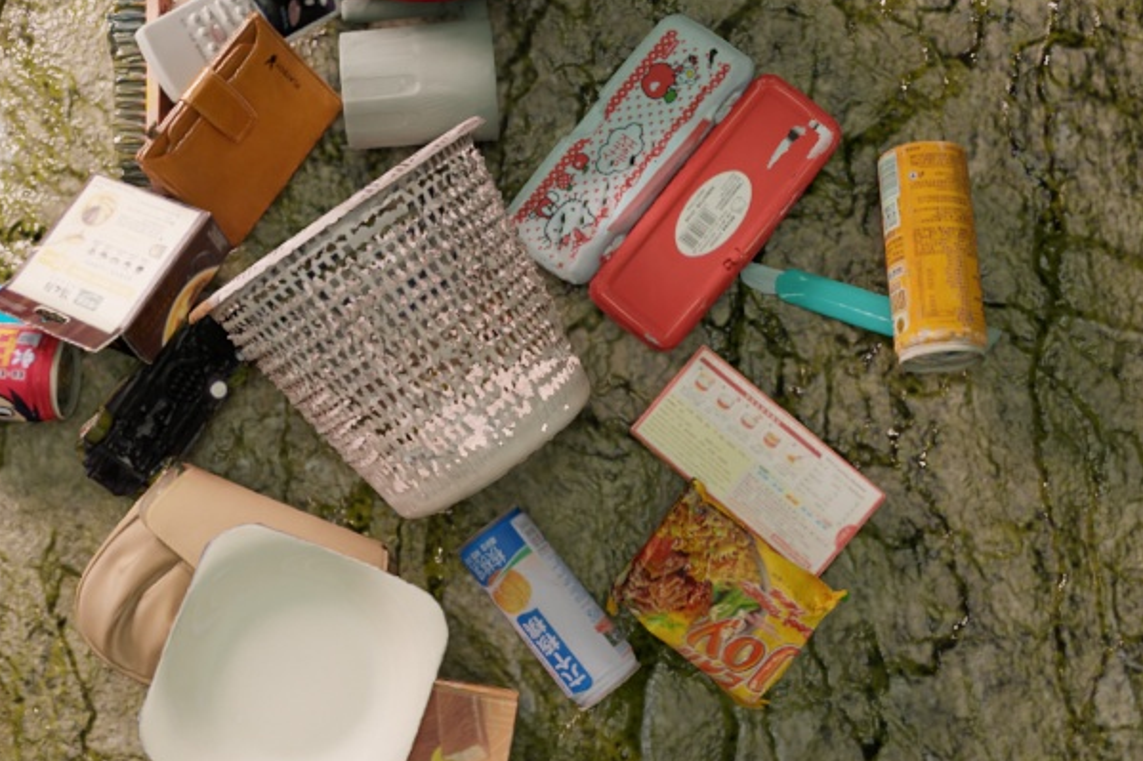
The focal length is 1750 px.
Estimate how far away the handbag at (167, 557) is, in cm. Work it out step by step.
Edges: (106, 662), (372, 538)
True size parallel to the image plane ~ 19.2 cm
Size in the image = sqrt((372 - 106)**2 + (662 - 538)**2) = 293 px
Depth = focal length * true size / size in the image = 1750 * 19.2 / 293 = 114.7 cm
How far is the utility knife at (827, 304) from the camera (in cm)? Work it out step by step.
Edges: (741, 272), (893, 319)
True size parallel to the image plane ~ 10.7 cm
Size in the image = sqrt((893 - 741)**2 + (319 - 272)**2) = 159 px
Depth = focal length * true size / size in the image = 1750 * 10.7 / 159 = 117.8 cm
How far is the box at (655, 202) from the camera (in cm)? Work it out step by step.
Edges: (777, 76), (601, 309)
True size parallel to the image plane ~ 19.8 cm
Size in the image = sqrt((777 - 601)**2 + (309 - 76)**2) = 292 px
Depth = focal length * true size / size in the image = 1750 * 19.8 / 292 = 118.7 cm
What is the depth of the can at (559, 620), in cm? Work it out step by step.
Edges: (486, 527), (614, 691)
True size parallel to the image plane ~ 13.7 cm
Size in the image = sqrt((614 - 486)**2 + (691 - 527)**2) = 208 px
Depth = focal length * true size / size in the image = 1750 * 13.7 / 208 = 115.3 cm
